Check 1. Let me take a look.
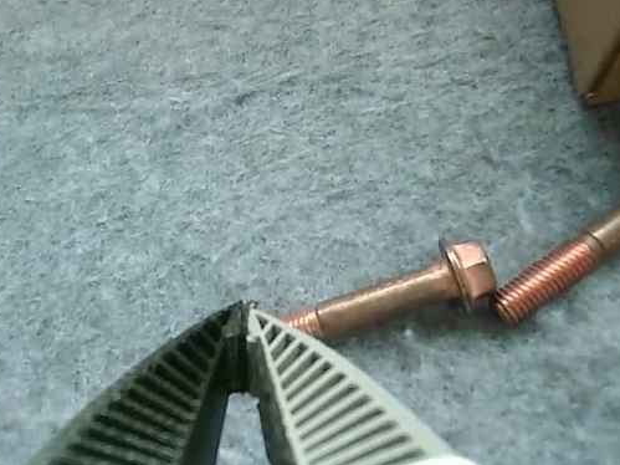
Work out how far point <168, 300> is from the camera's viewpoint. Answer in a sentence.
Its depth is about 0.170 m.
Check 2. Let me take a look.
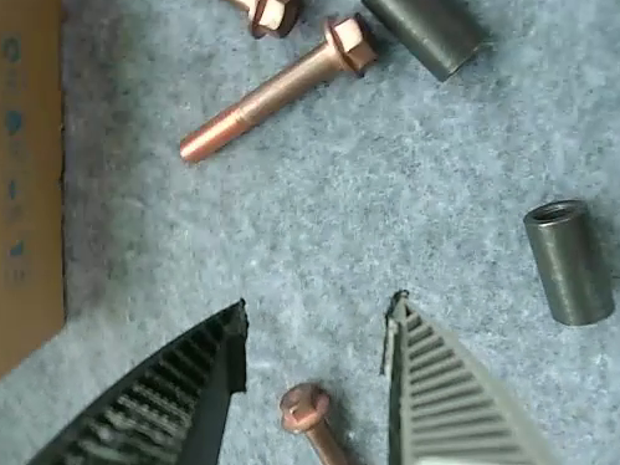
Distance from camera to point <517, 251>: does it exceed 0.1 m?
yes
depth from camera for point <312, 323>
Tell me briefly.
About 0.213 m.
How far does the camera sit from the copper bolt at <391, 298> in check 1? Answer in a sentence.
The copper bolt at <391, 298> in check 1 sits about 0.147 m away.
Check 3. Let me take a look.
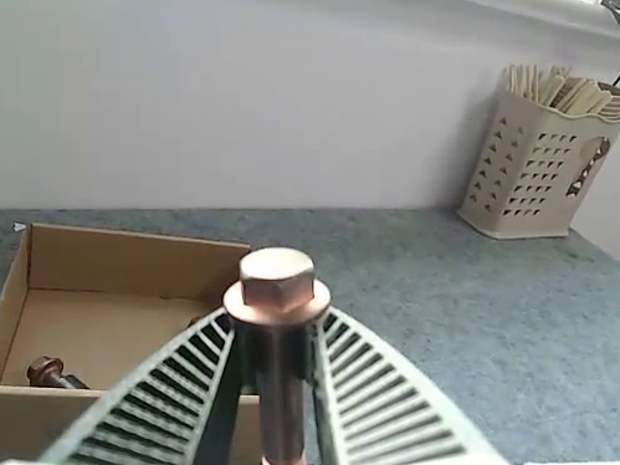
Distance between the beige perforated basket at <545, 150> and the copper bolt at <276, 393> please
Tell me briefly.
Somewhere around 0.578 m.
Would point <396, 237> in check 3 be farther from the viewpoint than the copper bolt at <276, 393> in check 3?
yes
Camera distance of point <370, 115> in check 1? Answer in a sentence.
It's roughly 0.178 m from the lens.
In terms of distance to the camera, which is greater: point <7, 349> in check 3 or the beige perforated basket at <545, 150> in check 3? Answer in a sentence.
The beige perforated basket at <545, 150> in check 3 is the more distant one.
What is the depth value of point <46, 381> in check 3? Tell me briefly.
0.295 m.
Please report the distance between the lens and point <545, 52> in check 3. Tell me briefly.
0.648 m, roughly.
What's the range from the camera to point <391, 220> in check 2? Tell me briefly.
Maybe 0.193 m.
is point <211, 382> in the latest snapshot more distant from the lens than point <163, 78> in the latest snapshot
no
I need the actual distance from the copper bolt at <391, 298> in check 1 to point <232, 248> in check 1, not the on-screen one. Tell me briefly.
About 0.053 m apart.
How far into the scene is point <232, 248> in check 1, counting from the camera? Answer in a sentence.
Its depth is about 0.172 m.
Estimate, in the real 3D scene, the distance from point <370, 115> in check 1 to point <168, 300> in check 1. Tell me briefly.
Best guess: 0.085 m.
